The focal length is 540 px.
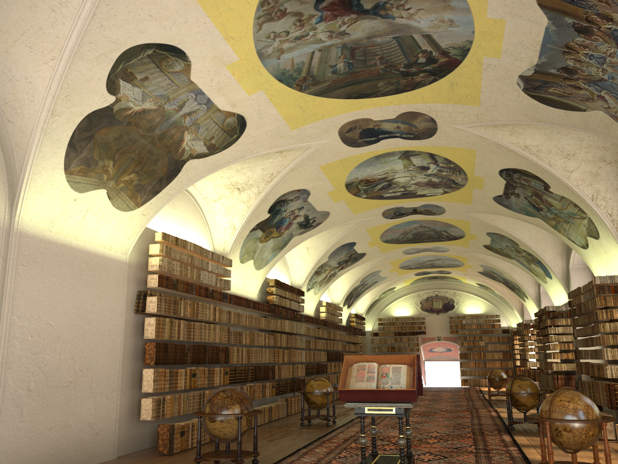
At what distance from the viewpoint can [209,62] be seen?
9430 mm

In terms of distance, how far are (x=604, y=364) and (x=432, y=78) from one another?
27.9 feet

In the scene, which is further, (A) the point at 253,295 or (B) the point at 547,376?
(B) the point at 547,376

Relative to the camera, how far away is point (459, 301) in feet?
126

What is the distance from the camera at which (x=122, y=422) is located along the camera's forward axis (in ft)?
37.0

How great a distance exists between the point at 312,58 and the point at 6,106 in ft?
17.3

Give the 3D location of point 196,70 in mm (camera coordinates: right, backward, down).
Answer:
(-1996, -9487, -3052)

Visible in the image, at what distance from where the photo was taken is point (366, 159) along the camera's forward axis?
598 inches

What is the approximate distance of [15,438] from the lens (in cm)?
845

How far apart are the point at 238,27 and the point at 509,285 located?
2618 cm

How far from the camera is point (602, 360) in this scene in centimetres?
1962

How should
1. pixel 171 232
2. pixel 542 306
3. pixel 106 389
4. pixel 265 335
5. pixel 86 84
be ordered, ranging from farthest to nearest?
pixel 542 306
pixel 265 335
pixel 171 232
pixel 106 389
pixel 86 84

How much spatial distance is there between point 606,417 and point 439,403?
15.4 meters

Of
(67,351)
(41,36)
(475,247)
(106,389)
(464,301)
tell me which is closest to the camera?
(41,36)

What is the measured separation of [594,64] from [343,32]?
4140 mm

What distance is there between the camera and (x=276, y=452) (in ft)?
37.3

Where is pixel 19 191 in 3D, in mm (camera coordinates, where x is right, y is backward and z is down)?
(-4722, -8731, -839)

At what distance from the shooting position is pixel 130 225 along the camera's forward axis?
37.7ft

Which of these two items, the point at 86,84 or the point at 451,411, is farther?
the point at 451,411

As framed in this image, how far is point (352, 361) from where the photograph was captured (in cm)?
927

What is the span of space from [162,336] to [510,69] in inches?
351

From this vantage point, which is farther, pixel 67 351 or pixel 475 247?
pixel 475 247

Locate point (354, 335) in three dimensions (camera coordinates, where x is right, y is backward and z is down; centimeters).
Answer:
(316, -3716, 640)
